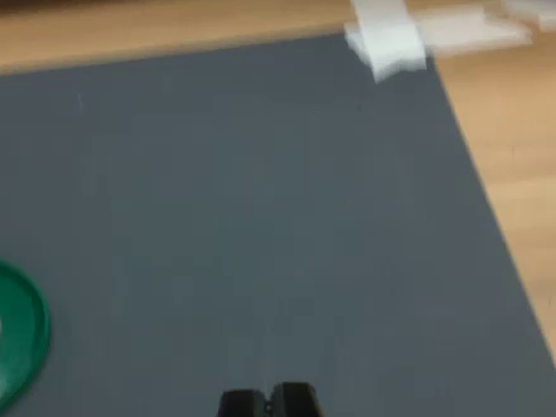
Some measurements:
Question: What distance separates the spot at pixel (x=275, y=163) from the camera?
Answer: around 382 millimeters

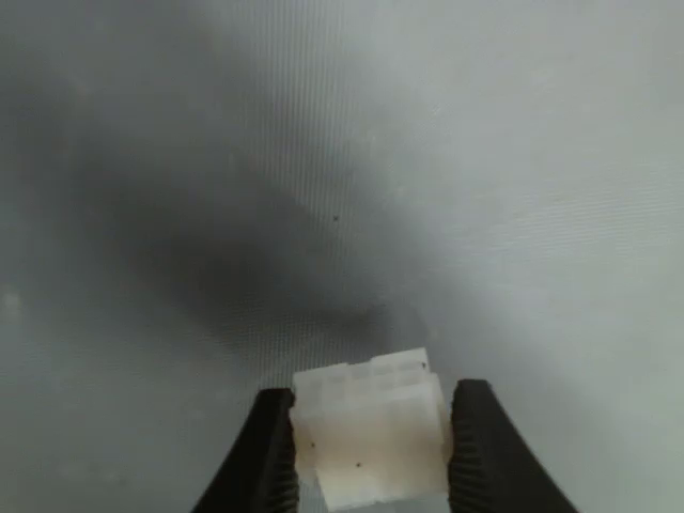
Question: What distance separates the spot at pixel (x=555, y=67) from the camera?
Answer: around 129 millimeters

